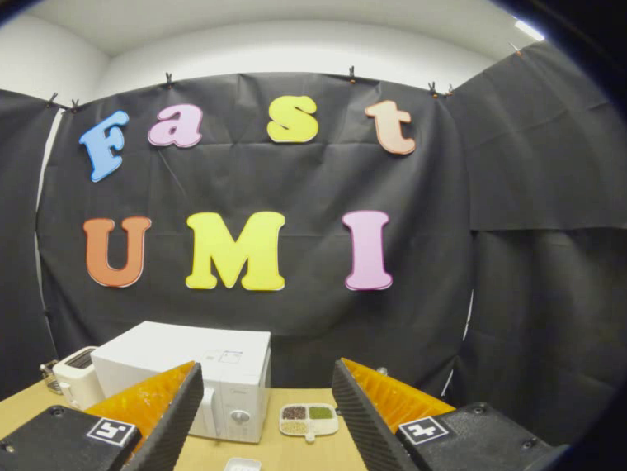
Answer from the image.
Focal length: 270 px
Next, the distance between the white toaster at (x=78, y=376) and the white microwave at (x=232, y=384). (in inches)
Roughly 17.1 inches.

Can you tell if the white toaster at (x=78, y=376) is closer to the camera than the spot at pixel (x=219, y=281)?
yes

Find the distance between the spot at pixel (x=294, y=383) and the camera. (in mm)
Around 849 millimeters.

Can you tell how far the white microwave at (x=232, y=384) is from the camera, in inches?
Around 16.5 inches.

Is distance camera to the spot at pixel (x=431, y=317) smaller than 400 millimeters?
no

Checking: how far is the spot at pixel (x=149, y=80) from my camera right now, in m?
Approximately 0.846 meters.

